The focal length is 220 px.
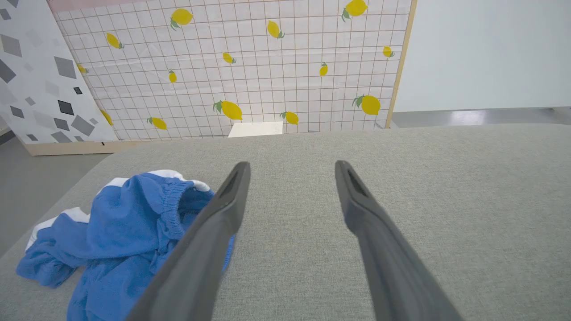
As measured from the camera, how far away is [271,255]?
0.230 metres

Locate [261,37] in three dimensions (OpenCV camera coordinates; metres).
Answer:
(-0.077, -0.407, 0.774)

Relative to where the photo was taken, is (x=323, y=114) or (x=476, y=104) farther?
(x=476, y=104)

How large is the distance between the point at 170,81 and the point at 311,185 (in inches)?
31.82

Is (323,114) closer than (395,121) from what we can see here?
Yes

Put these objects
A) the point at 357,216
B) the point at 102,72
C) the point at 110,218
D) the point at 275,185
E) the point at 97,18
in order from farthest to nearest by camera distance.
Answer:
the point at 102,72 → the point at 97,18 → the point at 275,185 → the point at 110,218 → the point at 357,216

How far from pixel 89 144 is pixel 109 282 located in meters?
1.214

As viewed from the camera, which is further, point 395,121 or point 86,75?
point 395,121

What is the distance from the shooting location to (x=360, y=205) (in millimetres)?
91

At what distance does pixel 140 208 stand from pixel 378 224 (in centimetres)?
21.3

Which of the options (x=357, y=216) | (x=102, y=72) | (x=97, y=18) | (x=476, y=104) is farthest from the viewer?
(x=476, y=104)

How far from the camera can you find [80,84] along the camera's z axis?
86.8 centimetres

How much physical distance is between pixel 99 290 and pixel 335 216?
0.768 feet

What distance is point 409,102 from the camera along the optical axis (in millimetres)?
1087

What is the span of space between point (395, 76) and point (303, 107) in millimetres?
378

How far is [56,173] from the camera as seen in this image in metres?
1.005

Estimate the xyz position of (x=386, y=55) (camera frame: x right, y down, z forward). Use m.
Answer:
(0.384, -0.359, 0.797)

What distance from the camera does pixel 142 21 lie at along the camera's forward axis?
0.741 metres

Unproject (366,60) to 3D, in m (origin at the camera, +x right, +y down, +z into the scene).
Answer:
(0.311, -0.341, 0.810)

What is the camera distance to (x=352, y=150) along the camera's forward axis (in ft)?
1.245

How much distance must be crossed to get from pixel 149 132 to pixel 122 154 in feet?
2.057

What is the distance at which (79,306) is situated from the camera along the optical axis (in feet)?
0.545

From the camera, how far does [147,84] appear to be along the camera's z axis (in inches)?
34.30
